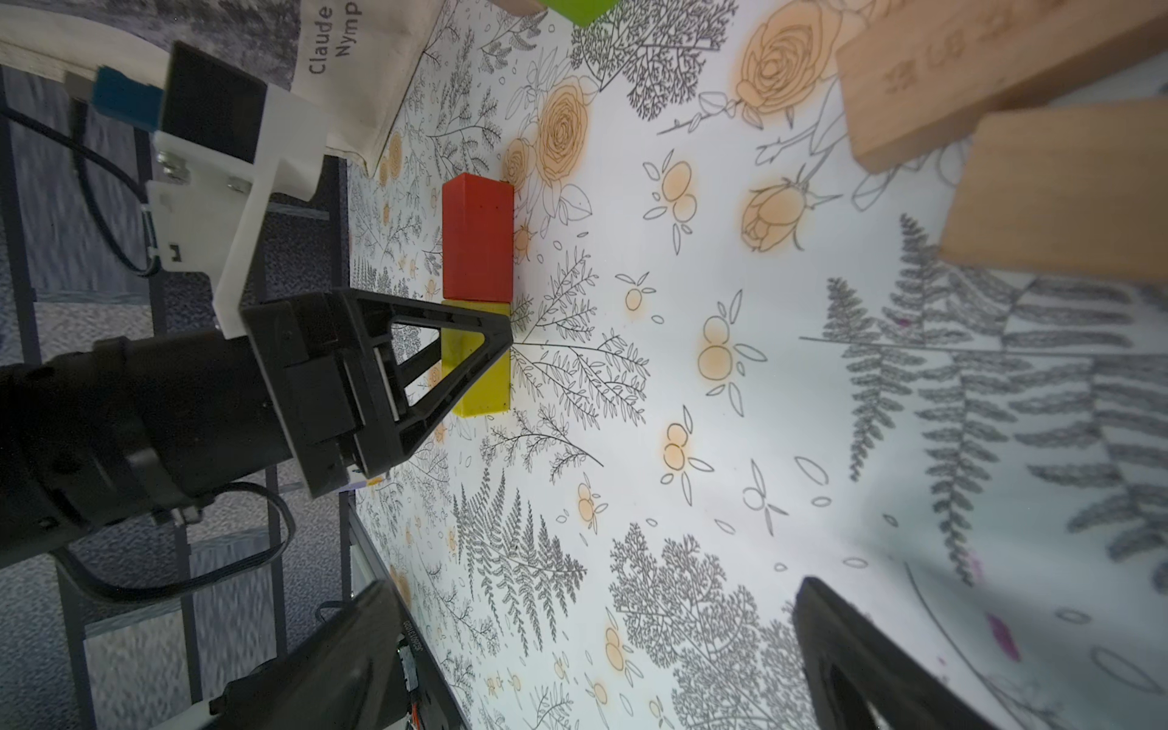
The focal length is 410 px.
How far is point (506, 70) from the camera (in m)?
0.223
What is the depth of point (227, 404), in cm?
14.5
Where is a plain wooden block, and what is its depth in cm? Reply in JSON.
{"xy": [1060, 204], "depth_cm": 6.9}
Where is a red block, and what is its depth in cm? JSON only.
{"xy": [476, 199], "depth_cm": 21.2}
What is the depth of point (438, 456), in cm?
33.1
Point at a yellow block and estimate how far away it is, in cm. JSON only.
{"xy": [488, 396], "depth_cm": 22.9}
